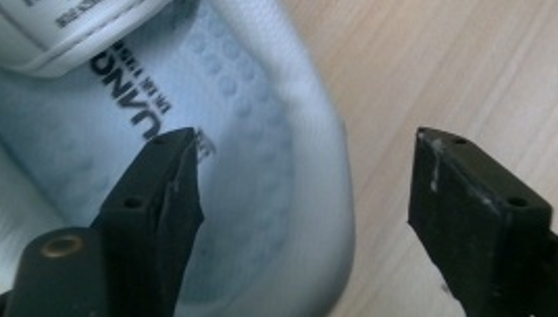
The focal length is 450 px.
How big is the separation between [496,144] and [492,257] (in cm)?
11.3

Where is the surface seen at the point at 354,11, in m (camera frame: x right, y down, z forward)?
(0.028, -0.054, 0.165)

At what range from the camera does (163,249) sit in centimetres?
7.5

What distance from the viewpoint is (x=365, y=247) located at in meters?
0.175

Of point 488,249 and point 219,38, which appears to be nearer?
point 488,249

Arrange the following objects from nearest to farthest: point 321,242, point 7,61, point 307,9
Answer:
1. point 321,242
2. point 7,61
3. point 307,9

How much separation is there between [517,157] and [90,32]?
0.509 ft

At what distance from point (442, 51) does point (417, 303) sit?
0.316 ft

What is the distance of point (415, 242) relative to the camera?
0.176 metres

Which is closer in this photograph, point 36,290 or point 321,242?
point 36,290

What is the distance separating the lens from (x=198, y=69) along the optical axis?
13.7 centimetres

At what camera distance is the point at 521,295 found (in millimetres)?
74

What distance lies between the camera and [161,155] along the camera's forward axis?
8.8 centimetres

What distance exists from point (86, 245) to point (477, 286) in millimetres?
63

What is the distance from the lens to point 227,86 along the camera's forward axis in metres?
0.138

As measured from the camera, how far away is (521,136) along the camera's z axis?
0.568ft

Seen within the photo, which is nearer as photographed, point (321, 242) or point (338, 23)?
point (321, 242)

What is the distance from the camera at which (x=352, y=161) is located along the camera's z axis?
171 mm

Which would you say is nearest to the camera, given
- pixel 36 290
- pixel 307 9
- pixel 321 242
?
pixel 36 290

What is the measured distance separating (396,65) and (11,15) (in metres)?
0.126

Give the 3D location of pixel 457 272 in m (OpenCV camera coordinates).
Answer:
(0.032, 0.020, 0.084)

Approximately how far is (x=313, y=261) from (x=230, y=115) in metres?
0.067

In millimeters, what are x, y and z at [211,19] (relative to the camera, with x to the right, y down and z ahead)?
(-21, -42, 134)
